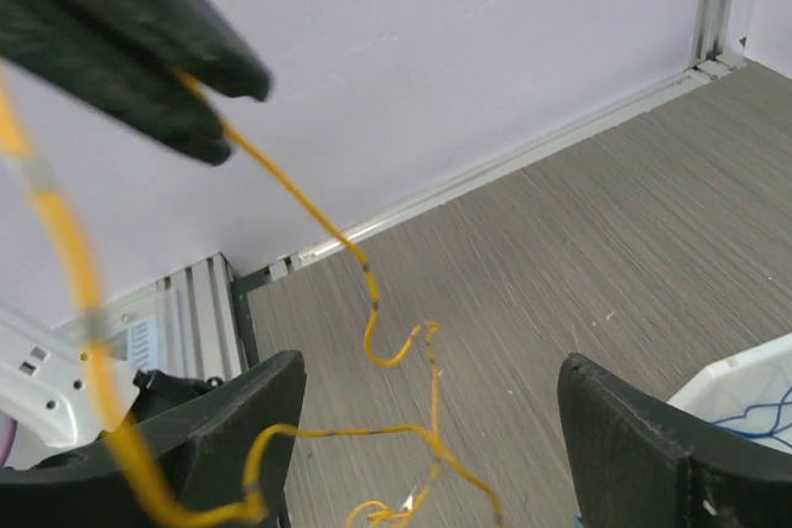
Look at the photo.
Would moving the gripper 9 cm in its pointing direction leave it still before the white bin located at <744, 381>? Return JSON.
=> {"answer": true}
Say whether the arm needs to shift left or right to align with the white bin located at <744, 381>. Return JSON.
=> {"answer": "right"}
